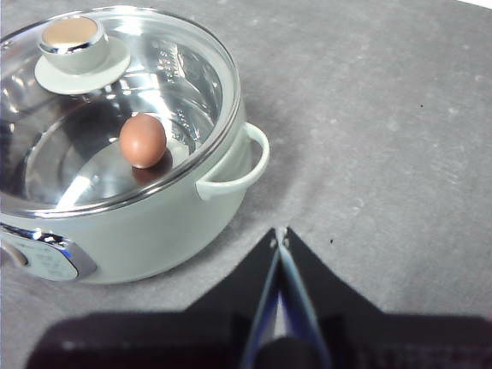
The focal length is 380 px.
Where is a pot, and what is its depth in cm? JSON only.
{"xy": [129, 216], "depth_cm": 26.7}
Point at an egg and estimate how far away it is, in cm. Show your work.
Pixel: (144, 140)
Edge pixels: (131, 117), (155, 164)
Span in pixels = √((155 − 131)² + (164 − 117)²) = 53 px
Physical span ≈ 5.0 cm
Distance = focal length × physical span / span in pixels = 380 × 5.0 / 53 = 35.8 cm
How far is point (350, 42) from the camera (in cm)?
59.0
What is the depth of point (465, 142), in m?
0.472
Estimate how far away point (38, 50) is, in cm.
35.0
